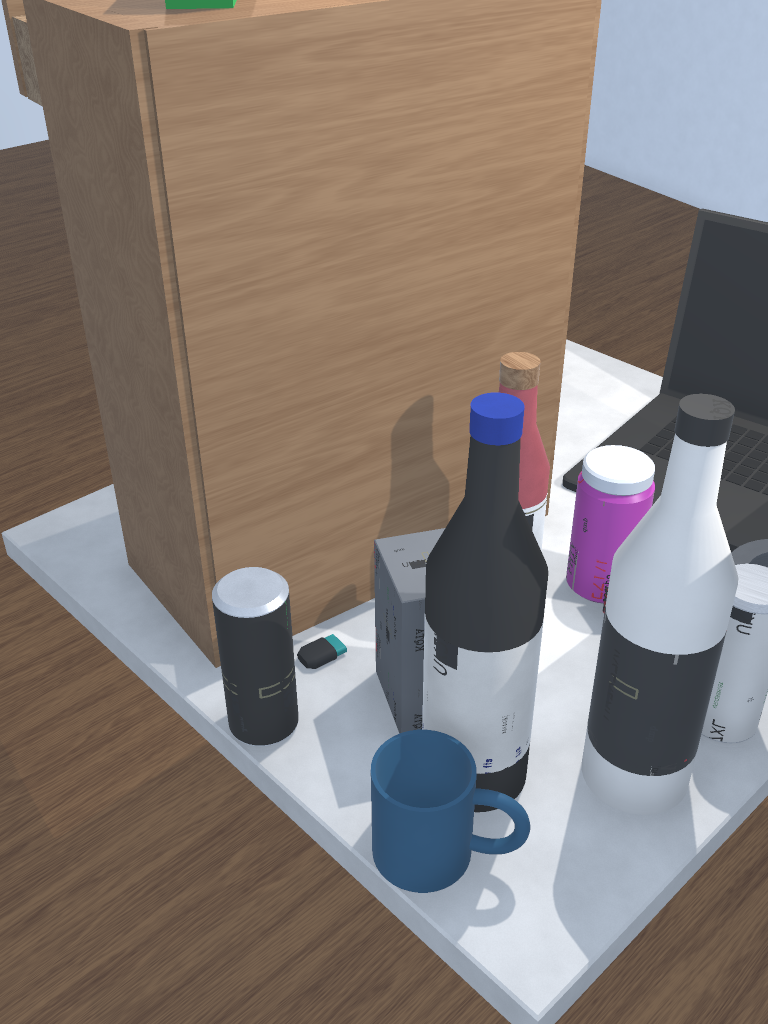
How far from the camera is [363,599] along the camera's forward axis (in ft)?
2.947

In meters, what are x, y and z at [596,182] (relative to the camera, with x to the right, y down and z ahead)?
(0.933, -1.447, 4.511)

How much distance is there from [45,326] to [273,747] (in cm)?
285.3

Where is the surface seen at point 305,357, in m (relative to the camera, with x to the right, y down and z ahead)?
(-0.056, -0.111, 0.735)

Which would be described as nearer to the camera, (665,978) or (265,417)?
(265,417)

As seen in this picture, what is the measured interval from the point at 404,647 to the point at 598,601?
0.244m

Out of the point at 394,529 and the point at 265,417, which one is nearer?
the point at 265,417

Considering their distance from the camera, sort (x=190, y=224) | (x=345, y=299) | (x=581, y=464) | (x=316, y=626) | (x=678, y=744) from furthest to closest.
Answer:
(x=581, y=464)
(x=316, y=626)
(x=345, y=299)
(x=678, y=744)
(x=190, y=224)

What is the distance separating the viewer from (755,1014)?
4.711ft

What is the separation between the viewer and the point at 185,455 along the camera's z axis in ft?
2.365

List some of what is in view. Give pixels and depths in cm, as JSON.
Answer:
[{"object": "bottle", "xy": [486, 608], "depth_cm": 60.9}]

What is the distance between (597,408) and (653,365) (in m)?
1.989

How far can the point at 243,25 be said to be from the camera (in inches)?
23.43

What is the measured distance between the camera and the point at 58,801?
1748mm

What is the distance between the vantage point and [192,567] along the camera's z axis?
79.5 centimetres

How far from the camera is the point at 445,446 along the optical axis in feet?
2.848

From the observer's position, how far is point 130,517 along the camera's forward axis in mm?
889

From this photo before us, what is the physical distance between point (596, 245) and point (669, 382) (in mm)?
2879
